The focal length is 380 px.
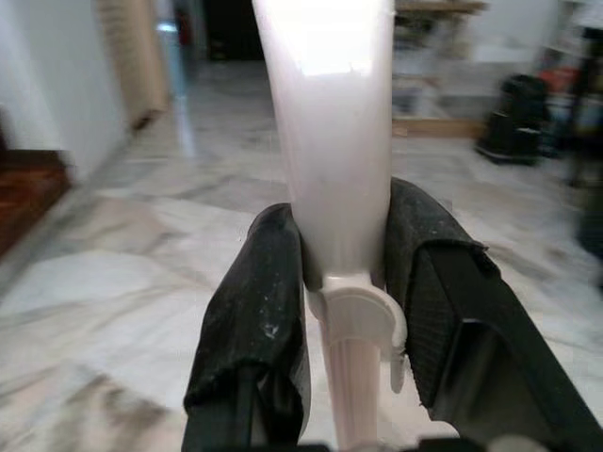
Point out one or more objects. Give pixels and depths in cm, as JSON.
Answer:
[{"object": "white dustpan handle", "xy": [330, 141], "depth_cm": 6.8}]

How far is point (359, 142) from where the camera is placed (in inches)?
2.71

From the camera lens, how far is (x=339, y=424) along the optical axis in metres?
0.13

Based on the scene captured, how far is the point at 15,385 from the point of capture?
2.999 ft

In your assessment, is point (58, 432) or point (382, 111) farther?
point (58, 432)

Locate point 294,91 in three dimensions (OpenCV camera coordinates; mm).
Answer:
(-1, -23, 68)

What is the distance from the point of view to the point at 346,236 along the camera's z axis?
7.5 cm

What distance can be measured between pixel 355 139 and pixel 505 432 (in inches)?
2.94

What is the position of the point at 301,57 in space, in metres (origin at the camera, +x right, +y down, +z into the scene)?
(0.000, -0.028, 0.065)

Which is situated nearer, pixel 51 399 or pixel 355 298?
pixel 355 298

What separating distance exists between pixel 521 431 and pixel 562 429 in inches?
0.77

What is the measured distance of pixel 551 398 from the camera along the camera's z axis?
0.239 feet

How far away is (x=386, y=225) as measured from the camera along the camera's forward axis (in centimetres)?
8.0

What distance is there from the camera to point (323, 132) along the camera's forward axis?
0.07 m

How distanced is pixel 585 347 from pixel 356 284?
122.4cm

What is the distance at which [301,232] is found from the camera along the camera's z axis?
0.263ft
